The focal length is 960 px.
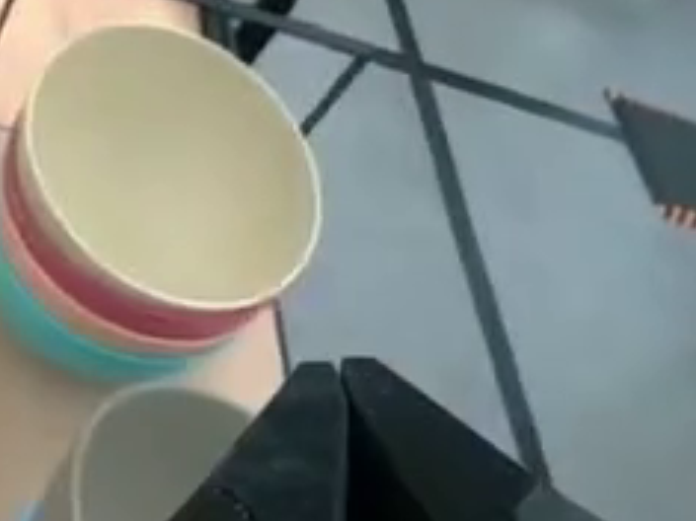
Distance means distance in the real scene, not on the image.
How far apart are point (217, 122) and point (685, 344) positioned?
7.132 feet

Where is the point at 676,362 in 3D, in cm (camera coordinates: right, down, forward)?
(77.3, 24.2, 239.5)

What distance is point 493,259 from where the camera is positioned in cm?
221.4

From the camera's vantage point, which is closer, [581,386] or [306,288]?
[306,288]

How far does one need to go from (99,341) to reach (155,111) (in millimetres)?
126

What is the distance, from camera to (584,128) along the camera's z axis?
276.4cm

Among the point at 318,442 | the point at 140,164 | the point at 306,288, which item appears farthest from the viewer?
the point at 306,288

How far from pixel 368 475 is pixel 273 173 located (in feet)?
1.309

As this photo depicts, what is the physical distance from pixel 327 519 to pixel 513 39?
9.471 feet

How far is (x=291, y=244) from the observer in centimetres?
45.4

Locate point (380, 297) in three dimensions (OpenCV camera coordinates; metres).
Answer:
(0.059, 0.073, 1.947)

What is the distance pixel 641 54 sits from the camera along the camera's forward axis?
3226 millimetres

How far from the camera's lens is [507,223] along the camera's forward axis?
2329 mm

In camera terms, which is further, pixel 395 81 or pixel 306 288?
pixel 395 81

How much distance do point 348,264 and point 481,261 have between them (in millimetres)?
377

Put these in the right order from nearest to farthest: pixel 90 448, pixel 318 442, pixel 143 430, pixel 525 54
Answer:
pixel 318 442, pixel 90 448, pixel 143 430, pixel 525 54

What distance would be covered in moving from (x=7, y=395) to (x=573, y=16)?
2935 mm

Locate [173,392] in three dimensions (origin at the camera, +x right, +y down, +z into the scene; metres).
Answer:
(-0.069, 0.051, 0.370)

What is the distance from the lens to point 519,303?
2181 mm

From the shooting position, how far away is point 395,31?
99.98 inches

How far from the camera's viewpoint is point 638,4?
3438 mm

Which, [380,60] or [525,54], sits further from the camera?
[525,54]

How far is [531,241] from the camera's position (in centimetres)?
233.6
